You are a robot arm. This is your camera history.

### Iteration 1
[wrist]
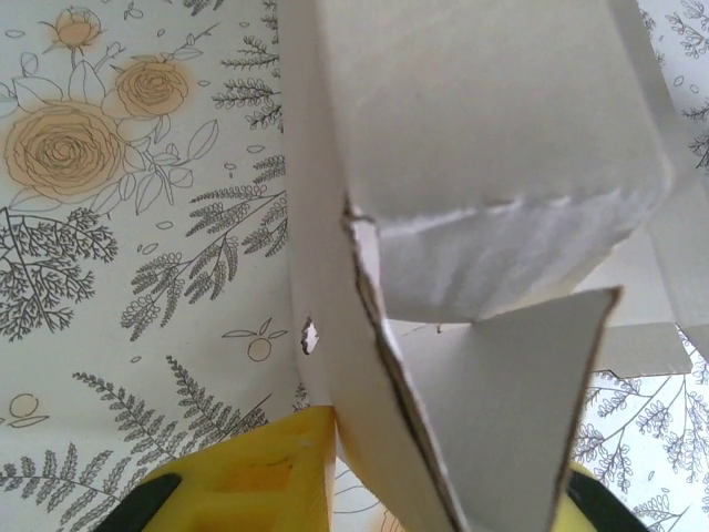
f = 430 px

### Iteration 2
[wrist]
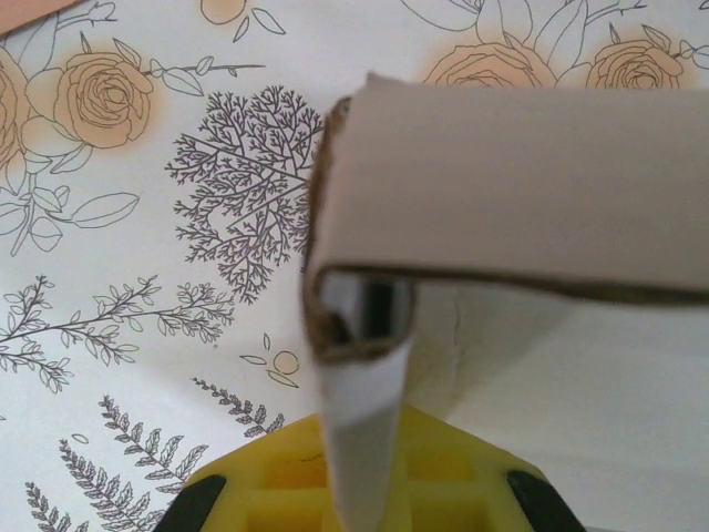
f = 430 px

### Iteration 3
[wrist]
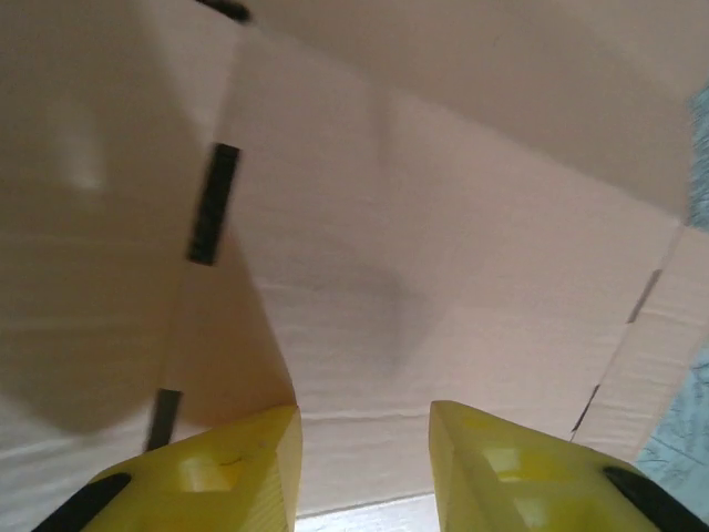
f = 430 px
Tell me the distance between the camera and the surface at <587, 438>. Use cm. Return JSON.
{"result_cm": 17.7}
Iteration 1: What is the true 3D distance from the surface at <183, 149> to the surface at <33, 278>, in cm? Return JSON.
{"result_cm": 7.0}
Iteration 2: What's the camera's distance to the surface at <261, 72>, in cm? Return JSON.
{"result_cm": 11.8}
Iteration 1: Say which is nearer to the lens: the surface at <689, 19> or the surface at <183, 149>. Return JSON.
{"result": "surface at <183, 149>"}
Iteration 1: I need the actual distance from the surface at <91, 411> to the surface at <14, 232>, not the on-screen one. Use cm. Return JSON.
{"result_cm": 6.8}
